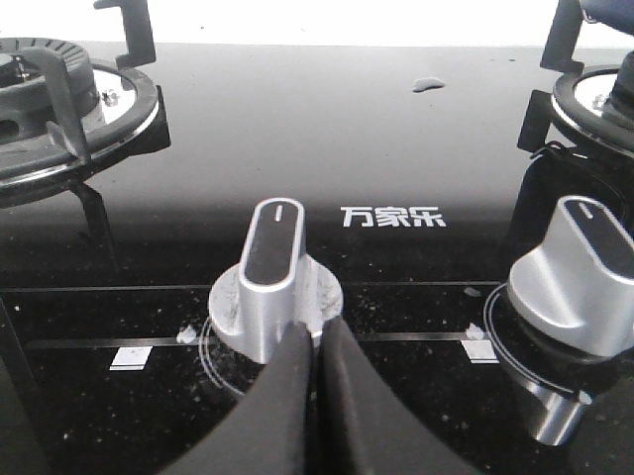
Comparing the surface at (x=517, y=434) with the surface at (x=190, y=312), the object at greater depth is the surface at (x=190, y=312).
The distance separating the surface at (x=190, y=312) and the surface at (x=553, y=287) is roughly 12.7 centimetres.
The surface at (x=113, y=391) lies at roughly 15.4 centimetres from the camera.
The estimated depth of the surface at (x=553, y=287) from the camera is 16.3 centimetres.
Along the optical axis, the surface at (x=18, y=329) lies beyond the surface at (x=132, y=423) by 2.9 centimetres.
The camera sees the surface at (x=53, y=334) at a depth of 17.2 centimetres.
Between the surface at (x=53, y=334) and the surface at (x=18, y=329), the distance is 1.4 centimetres.
